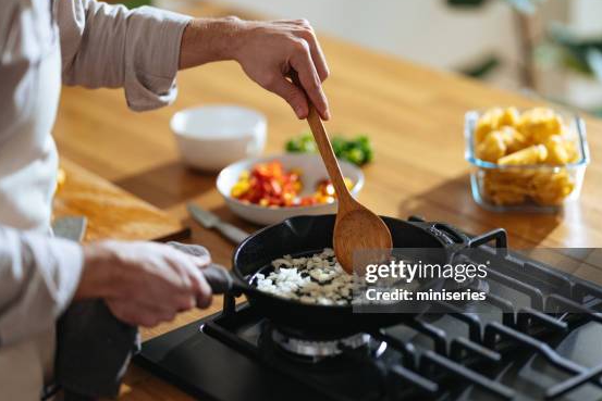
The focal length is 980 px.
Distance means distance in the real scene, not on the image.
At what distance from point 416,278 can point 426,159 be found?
0.66 metres

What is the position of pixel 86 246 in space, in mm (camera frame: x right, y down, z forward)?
(-238, 51, 1089)

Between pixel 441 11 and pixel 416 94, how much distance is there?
2.12 m

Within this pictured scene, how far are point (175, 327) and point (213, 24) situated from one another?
0.47m

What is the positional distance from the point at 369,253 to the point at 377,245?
0.06ft

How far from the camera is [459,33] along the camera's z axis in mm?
4354

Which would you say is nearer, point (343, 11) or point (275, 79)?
point (275, 79)

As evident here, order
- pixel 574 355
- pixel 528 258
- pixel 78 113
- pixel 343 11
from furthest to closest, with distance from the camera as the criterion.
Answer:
pixel 343 11
pixel 78 113
pixel 528 258
pixel 574 355

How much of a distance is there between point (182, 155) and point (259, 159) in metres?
0.18

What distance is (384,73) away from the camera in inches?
93.8

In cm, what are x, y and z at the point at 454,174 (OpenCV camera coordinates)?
(29, -5, 187)

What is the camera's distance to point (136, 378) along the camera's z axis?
1.26m

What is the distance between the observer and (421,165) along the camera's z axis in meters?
1.91

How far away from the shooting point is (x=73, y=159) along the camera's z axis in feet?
6.58

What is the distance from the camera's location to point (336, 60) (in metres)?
2.47

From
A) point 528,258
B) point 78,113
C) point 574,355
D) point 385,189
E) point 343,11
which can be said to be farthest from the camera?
point 343,11

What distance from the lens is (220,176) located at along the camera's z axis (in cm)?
176

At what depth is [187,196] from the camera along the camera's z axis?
6.00 feet

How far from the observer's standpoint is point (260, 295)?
1.18 meters

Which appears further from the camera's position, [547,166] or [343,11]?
[343,11]

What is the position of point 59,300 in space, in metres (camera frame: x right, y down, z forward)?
(-0.25, 0.11, 1.03)

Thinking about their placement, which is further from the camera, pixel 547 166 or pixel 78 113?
pixel 78 113

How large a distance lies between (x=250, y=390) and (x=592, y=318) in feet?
1.52
